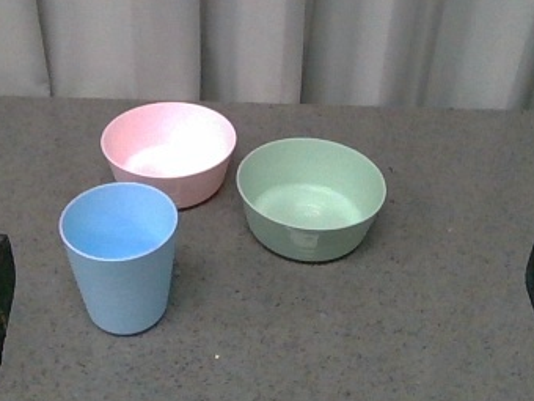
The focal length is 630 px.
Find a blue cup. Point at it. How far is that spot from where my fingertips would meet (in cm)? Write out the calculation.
Where the fingertips would meet: at (255, 252), depth ≈ 10.0 cm
Blue cup: at (117, 228), depth ≈ 45.0 cm
Forward = object depth − fingertip depth = 45.0 − 10.0 = 35.0 cm
Right of the fingertips ≈ -7.2 cm
Down from the fingertips ≈ 6.2 cm
Straight-line distance = √(forward² + right² + down²) = √(35.0² + (-7.2)² + 6.2²) = 36.3 cm
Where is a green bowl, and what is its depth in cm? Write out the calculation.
Position in the image: (311, 194)
Edge pixels: (244, 200), (384, 200)
Size in the image = 384 − 244 = 140 px
Real size ≈ 11.4 cm
Depth = focal length × real size / size in the image = 630 × 11.4 / 140 = 51.3 cm
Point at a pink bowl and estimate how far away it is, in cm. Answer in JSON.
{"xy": [171, 147], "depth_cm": 60.9}
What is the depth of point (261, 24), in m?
0.666
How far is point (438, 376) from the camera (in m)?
0.400
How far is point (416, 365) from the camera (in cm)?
40.8
